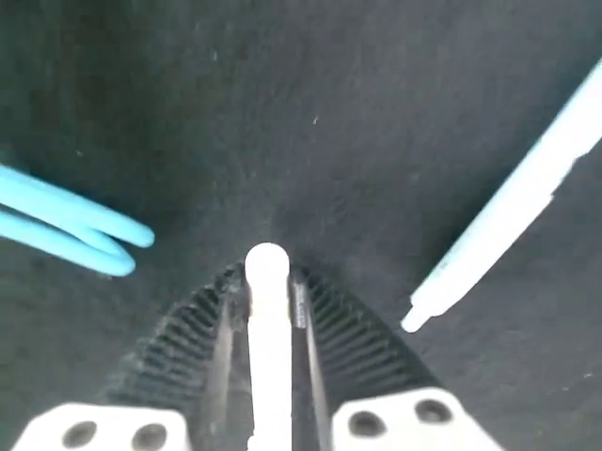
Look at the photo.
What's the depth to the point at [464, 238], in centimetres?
From the viewpoint of this photo, the point at [464, 238] is 13.2 centimetres away.

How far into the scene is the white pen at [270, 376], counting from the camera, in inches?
Measured from the camera, the white pen at [270, 376] is 5.2 inches away.

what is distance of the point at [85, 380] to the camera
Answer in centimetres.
From where the picture was taken, the point at [85, 380] is about 17.2 centimetres away.

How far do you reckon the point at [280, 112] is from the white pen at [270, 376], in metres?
The point at [280, 112] and the white pen at [270, 376] are 0.080 metres apart.

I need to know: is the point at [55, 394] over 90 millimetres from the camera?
Yes

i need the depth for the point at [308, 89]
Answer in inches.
The camera sees the point at [308, 89] at a depth of 4.7 inches.

